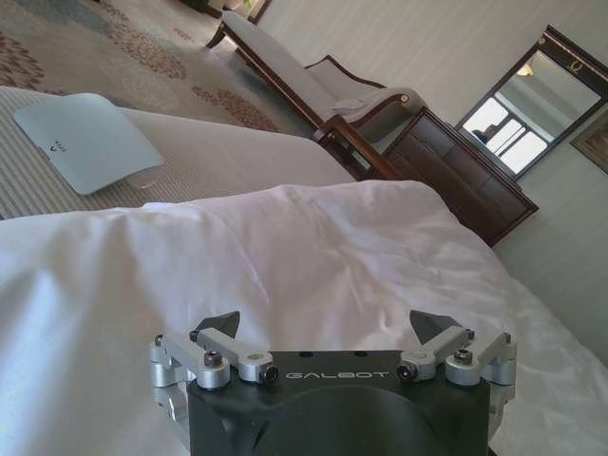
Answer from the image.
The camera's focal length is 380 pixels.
Q: From the camera, how far is the duvet at (313, 256) in cm?
A: It's 48.5 centimetres away.
Q: Compute the depth of the spot at (30, 282) in camera coordinates. Report lengths in cm.
A: 21.3 centimetres or so.
Q: Check: the spot at (425, 281) nearer than 200 centimetres to camera?
A: Yep.
Q: distance from camera to the spot at (544, 313) in cm?
A: 126.3 centimetres, roughly.
Q: i need the depth for the spot at (176, 158)
Report lengths in cm.
A: That's 80.9 centimetres.
Q: Taking the spot at (72, 289) as the reference, how far behind it is the spot at (503, 182) in depth in cm?
A: The gap is 250.0 centimetres.
Q: How far away from the viewer does the spot at (566, 215) sit in cm?
A: That's 295.9 centimetres.
